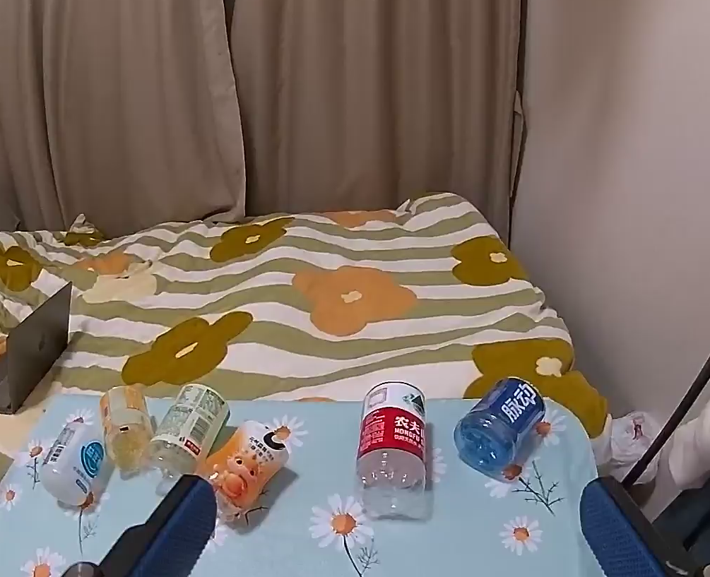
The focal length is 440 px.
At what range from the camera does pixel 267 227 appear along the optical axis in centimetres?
140.8

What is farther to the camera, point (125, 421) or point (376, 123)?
point (376, 123)

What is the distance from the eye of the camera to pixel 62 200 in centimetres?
155.0

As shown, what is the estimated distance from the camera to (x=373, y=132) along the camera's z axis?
1.526 metres

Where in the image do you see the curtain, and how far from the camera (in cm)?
(253,39), 129.3 cm

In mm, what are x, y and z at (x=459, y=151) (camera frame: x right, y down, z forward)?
(385, -533, 1573)

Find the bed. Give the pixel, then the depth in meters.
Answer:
(288, 308), 0.964 meters

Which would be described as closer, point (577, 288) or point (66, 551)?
point (66, 551)

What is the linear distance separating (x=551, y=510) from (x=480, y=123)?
1413 millimetres

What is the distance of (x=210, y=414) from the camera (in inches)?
16.35

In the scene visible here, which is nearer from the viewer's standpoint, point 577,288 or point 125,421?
point 125,421

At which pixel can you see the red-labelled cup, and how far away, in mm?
[392, 453], 354 mm

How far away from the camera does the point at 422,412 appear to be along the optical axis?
0.409 m

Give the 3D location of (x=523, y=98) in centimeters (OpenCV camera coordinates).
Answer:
(57.1, -69.9, 136.2)

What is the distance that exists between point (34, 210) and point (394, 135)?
5.118 feet

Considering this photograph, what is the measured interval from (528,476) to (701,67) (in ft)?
2.483

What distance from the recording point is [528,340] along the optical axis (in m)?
0.716

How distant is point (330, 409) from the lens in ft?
1.582

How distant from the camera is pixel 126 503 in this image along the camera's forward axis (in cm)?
36.7

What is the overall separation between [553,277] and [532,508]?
1.002m
